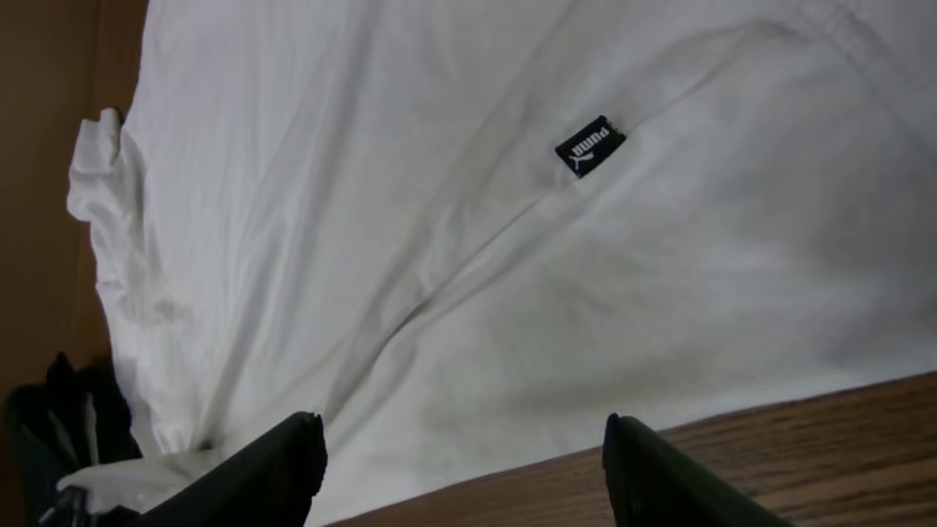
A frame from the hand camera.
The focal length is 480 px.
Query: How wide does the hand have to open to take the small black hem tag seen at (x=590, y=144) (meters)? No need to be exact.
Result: I'd estimate 0.01 m.
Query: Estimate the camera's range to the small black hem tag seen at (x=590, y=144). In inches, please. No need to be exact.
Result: I'd estimate 5 in.
